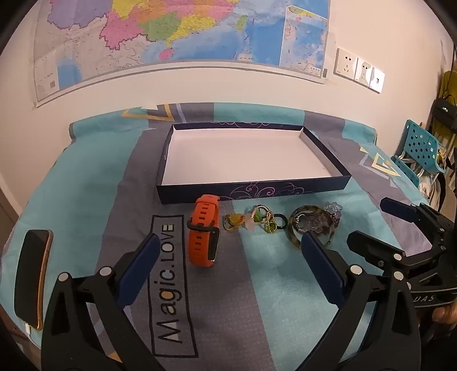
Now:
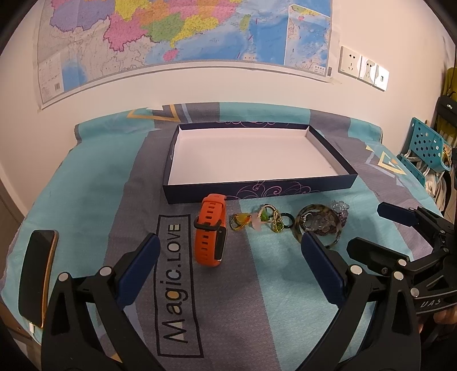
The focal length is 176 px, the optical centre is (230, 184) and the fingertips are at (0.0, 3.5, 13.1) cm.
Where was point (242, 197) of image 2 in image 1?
[235, 198]
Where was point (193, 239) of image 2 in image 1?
[186, 239]
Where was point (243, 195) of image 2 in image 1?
[236, 196]
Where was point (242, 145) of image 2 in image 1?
[236, 146]
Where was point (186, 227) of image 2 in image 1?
[179, 227]
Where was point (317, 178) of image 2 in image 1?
[310, 179]
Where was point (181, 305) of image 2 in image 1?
[175, 306]
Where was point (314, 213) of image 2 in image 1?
[307, 214]
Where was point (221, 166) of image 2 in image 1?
[215, 166]
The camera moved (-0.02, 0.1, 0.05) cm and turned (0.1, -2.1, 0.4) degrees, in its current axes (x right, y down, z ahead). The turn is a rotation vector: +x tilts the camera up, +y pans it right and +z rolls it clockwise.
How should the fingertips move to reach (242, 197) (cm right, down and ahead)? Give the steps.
In image 1: (235, 198)
Lens distortion: small
With the camera's turn undone = (235, 198) rotated by (-0.1, 2.1, -0.4) degrees = (242, 198)
Shift in y = 198 − 197 = 1 px, too small to triangulate
Depth by eye ≈ 22.5 cm
Right of the camera = (x − centre x) × depth ÷ focal length = (242 − 230) × 22.5 ÷ 176 = 1.5 cm
Down from the camera = (y − centre y) × depth ÷ focal length = (197 − 184) × 22.5 ÷ 176 = 1.7 cm
Offset = (right, down, depth) − fingertips = (1.5, 1.7, 22.5) − (0.0, 3.5, 13.1) = (1.5, -1.8, 9.4) cm
Between the fingers? no
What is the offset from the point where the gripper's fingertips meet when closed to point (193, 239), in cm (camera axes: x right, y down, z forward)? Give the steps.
In image 1: (186, 239)
Lens distortion: small
With the camera's turn undone = (186, 239) rotated by (-0.1, 2.1, -0.4) degrees = (193, 239)
Shift in x = 193 − 193 = 0 px, too small to triangulate
Depth by eye ≈ 18.2 cm
Right of the camera ≈ -4.0 cm
Down from the camera ≈ 6.0 cm
Offset = (right, down, depth) − fingertips = (-4.0, 6.0, 18.2) − (0.0, 3.5, 13.1) = (-4.0, 2.5, 5.1) cm
Between the fingers? no
